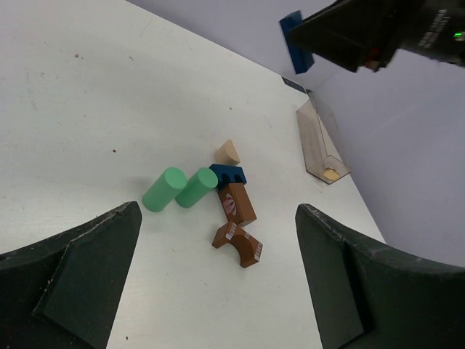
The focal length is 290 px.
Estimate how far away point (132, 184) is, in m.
0.351
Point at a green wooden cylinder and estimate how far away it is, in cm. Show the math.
Pixel: (171, 182)
Edges: (156, 181), (173, 198)
Size in the image = sqrt((173 - 156)**2 + (198 - 181)**2) = 24 px
True size ~ 2.7 cm
Distance = focal length * true size / size in the image = 290 * 2.7 / 24 = 32.6 cm
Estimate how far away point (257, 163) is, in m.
0.537
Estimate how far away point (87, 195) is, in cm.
31.1
